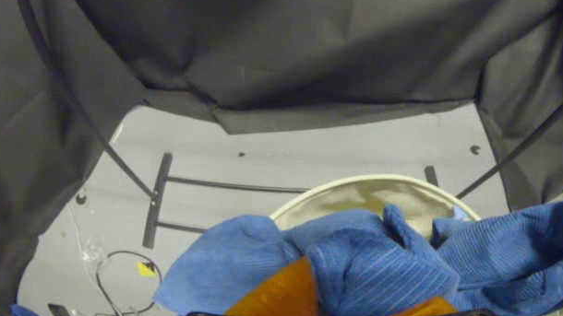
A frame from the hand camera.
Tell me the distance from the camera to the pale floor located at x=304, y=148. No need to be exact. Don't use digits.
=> One hundred one centimetres.
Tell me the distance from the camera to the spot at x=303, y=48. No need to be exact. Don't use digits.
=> Eighty-two centimetres.
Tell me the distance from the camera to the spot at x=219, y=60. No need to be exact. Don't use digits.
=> Eighty-seven centimetres.
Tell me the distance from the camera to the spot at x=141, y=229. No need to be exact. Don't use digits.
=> Eighty-nine centimetres.
